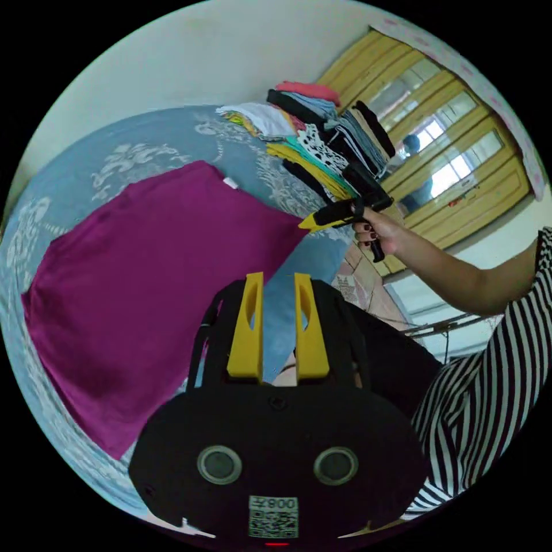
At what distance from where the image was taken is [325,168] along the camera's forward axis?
471 millimetres

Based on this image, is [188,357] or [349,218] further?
[349,218]

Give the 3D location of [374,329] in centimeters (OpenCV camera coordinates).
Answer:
(21.6, 10.7, 31.7)

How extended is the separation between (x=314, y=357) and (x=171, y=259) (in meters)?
0.272

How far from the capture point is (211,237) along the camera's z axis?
0.937 feet

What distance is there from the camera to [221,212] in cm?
31.2

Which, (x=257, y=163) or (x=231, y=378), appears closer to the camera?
(x=231, y=378)

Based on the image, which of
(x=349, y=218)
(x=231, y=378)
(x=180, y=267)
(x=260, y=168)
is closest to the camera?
(x=231, y=378)

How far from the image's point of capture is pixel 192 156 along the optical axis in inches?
13.92

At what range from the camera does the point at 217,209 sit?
1.014 feet

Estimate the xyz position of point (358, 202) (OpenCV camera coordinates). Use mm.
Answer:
(165, -162, 284)

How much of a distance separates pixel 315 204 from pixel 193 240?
0.417 metres

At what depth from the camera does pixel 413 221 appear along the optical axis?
3.895 feet

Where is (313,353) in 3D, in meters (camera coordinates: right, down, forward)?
(0.017, 0.033, 0.070)

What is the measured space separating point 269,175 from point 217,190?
0.222 meters

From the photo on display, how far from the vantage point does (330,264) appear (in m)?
0.420

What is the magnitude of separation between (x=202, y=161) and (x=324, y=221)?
0.343 metres

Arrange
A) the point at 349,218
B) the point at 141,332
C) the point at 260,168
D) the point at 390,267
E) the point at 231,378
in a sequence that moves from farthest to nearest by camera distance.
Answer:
the point at 390,267 → the point at 260,168 → the point at 349,218 → the point at 141,332 → the point at 231,378

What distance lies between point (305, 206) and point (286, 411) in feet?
1.700

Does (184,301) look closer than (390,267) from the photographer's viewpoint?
Yes

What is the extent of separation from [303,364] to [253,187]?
459 millimetres

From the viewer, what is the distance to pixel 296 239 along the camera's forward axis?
37.7cm

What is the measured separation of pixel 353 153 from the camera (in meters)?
0.661
